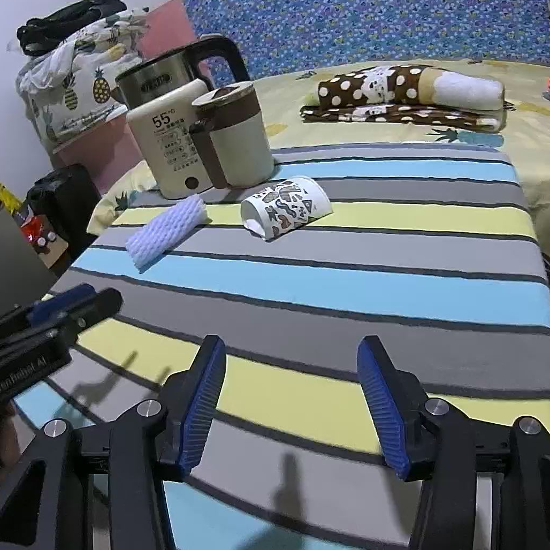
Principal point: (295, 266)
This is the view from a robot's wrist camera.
**quick one: x, y, z of the paper cup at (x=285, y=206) from the camera in cm? axes x right, y up, z backward.**
[-0.1, 6.0, -33.9]

**Determine the vector, in cm, from the camera's origin to the kettle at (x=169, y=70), with components along x right, y up, z backward.**
[-16.5, 27.2, -38.7]

